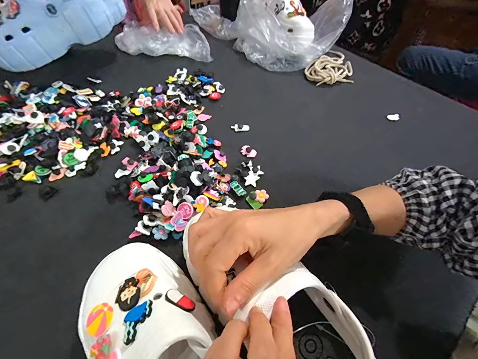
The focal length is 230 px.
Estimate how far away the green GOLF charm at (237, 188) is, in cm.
38.6
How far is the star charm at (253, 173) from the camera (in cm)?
40.7
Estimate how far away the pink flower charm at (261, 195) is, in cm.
37.9
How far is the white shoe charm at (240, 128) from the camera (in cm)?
47.6
